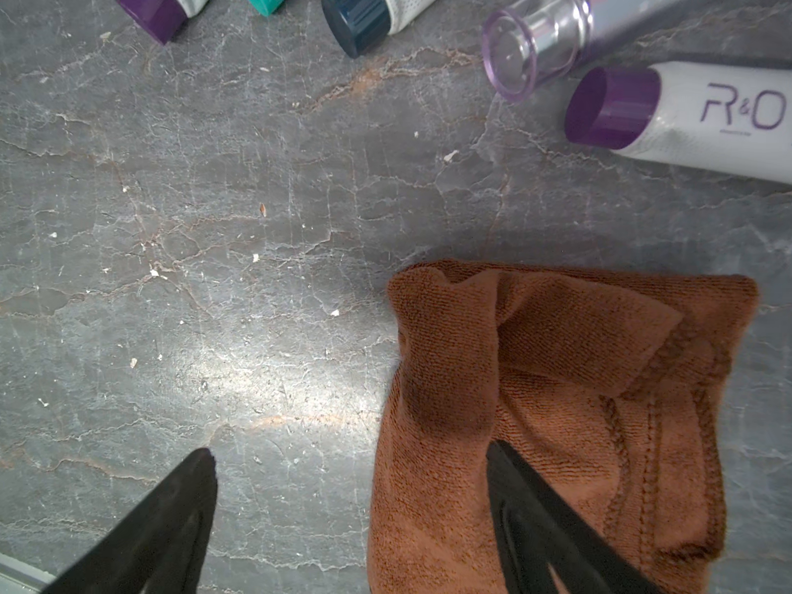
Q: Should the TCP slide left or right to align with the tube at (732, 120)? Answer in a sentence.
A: Aligning the TCP with the tube at (732, 120) requires a shift to the right.
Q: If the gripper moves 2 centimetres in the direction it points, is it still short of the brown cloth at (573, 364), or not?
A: Yes.
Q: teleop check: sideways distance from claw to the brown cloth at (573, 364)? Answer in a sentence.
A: Laterally, the brown cloth at (573, 364) lies away from the gripper tips by 84 millimetres to the right.
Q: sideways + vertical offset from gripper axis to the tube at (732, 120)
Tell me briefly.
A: You'd move 140 millimetres to the right and 85 millimetres up.
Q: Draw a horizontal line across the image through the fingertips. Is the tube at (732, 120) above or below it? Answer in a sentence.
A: In the image, the tube at (732, 120) is above the fingertips.
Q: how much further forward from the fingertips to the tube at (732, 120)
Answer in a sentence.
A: Depth-wise, along the approach, the tube at (732, 120) lies in front of the fingers by 74 millimetres.
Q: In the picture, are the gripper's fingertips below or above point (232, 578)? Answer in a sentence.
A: The gripper's fingertips appear above point (232, 578) in the picture.
